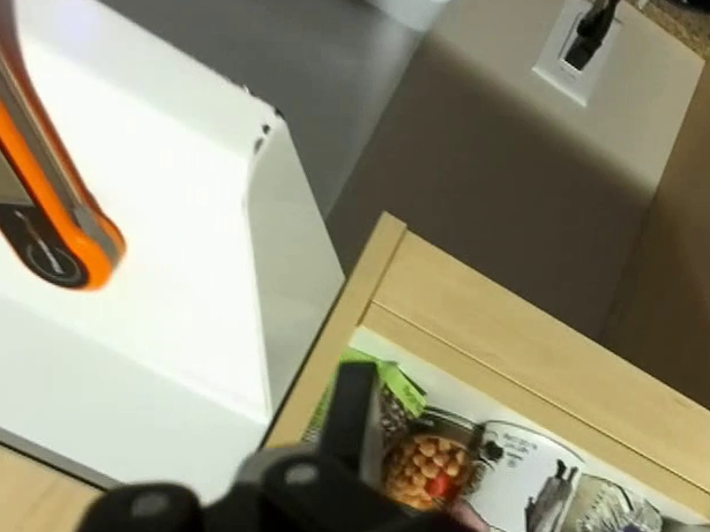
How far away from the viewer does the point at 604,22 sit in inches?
34.98

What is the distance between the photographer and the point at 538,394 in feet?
1.575

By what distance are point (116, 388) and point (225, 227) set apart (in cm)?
13.6

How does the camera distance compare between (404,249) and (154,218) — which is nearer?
(154,218)

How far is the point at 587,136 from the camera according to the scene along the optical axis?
0.912 meters

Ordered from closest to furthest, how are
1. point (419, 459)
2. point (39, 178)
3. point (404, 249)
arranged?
point (39, 178) < point (404, 249) < point (419, 459)

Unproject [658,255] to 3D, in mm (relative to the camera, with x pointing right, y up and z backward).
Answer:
(311, 11, -839)

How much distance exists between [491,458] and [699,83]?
63.0 cm

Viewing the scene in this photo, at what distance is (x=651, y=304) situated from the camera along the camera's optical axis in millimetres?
799

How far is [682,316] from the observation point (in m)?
0.737

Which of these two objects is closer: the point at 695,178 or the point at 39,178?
the point at 39,178

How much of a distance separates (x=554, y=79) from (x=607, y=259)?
0.673 ft

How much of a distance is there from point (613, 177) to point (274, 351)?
0.608m

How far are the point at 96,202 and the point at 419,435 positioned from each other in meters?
0.300

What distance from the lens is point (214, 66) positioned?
2.668 ft

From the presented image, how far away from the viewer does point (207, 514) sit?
0.377 feet

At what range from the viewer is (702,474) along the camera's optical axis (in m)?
0.518

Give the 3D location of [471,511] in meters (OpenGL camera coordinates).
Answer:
(0.072, -0.153, -0.514)

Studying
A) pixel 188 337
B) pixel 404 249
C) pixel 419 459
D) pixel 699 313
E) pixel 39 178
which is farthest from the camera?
pixel 699 313

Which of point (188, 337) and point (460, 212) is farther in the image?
point (460, 212)

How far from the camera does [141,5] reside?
2.644 ft

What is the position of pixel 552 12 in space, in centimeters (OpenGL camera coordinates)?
(21.9, 28.0, -93.1)

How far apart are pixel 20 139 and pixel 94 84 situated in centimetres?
3.2
